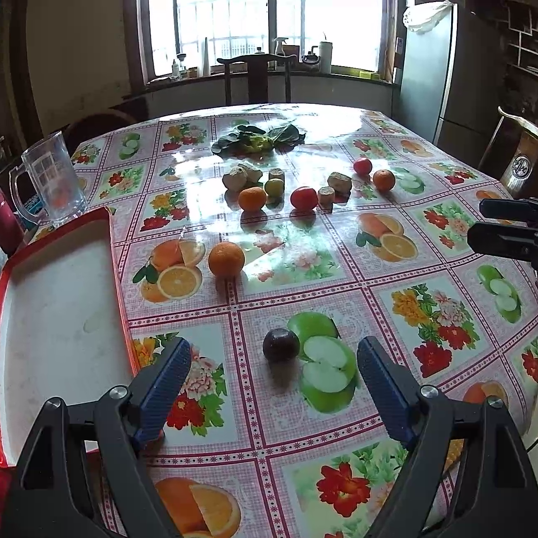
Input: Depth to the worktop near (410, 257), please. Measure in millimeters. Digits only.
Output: 264
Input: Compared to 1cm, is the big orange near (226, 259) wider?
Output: yes
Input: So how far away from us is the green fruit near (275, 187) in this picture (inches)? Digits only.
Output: 12.9
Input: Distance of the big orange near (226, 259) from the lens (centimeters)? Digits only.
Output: 22.7
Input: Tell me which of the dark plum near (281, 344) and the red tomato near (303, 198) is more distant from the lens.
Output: red tomato
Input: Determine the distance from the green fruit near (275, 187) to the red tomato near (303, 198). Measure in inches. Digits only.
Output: 1.9
